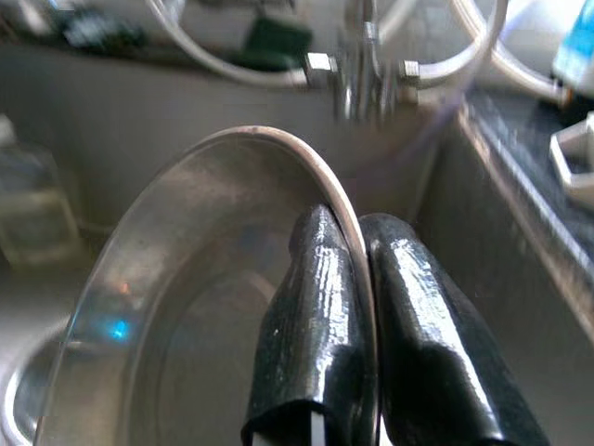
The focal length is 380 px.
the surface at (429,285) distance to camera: 63mm
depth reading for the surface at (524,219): 185mm
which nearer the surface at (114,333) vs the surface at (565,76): the surface at (114,333)
